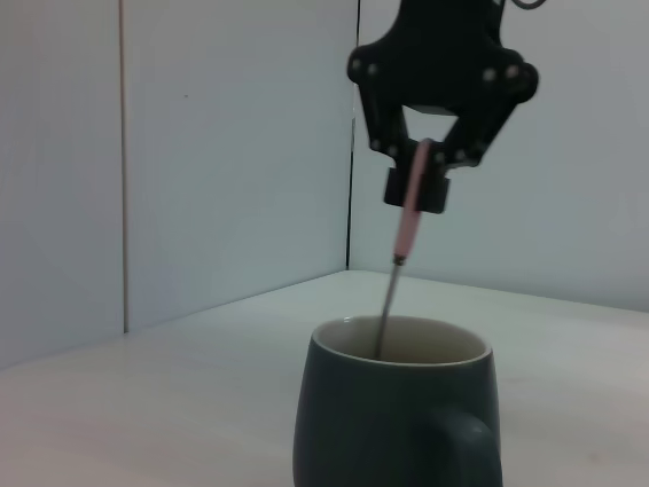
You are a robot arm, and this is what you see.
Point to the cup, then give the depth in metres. (392, 431), 0.265 m
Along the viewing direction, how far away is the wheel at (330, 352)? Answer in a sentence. I can't tell, because I don't see any wheel.
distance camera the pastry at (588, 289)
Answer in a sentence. I can't answer that: there isn't a pastry in the photo.
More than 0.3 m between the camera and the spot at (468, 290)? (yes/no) Yes.
